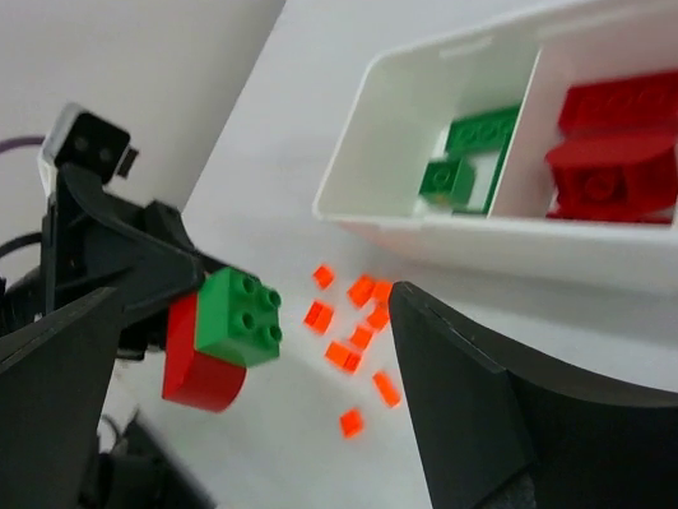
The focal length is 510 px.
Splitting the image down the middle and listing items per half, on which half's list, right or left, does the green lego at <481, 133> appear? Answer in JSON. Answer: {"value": "right"}
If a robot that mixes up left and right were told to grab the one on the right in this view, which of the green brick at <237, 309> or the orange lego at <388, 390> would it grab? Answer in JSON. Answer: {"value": "the green brick"}
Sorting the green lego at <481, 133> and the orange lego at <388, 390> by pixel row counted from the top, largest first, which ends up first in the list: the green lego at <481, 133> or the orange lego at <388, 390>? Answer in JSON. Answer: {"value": "the orange lego"}
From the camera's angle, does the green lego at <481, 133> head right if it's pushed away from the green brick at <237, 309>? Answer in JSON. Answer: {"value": "yes"}
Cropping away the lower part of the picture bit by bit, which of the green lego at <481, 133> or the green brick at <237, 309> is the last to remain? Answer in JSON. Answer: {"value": "the green lego"}
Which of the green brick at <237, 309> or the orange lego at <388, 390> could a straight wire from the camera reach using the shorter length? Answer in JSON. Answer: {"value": "the green brick"}
